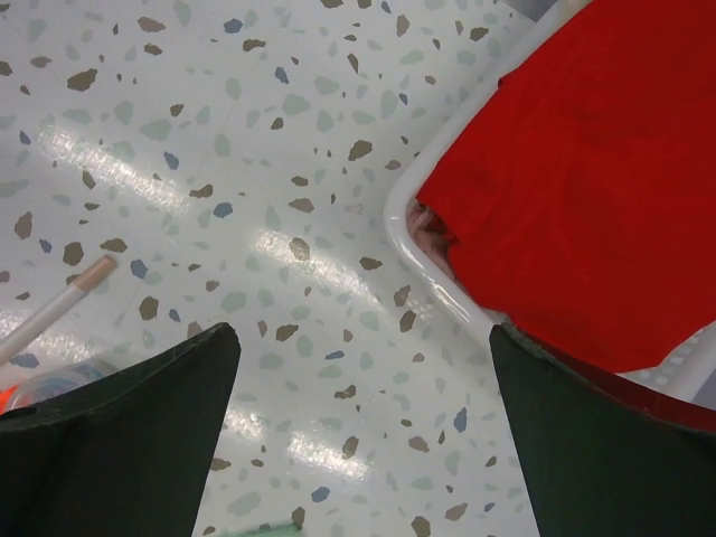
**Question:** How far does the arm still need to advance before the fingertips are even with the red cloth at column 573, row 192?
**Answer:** roughly 16.8 centimeters

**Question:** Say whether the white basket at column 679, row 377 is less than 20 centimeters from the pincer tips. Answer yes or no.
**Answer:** no

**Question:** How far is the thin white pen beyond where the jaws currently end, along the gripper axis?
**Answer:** roughly 13.1 centimeters

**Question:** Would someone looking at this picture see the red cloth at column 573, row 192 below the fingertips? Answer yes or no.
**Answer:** no

